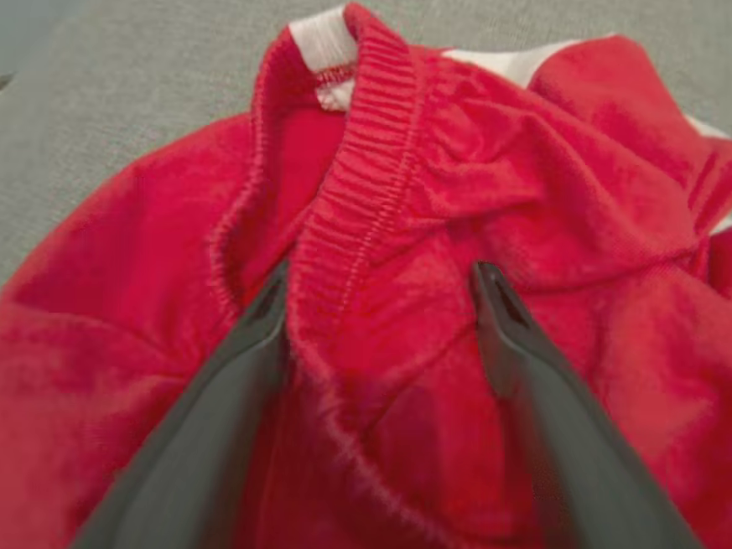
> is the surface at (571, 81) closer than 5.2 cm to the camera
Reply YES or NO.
NO.
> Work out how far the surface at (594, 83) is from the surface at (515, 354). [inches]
My estimate is 3.2 in.
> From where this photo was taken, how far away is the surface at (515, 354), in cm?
The depth is 8.1 cm.
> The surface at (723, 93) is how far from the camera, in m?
About 0.139 m from the camera.
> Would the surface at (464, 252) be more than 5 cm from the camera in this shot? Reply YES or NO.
YES.
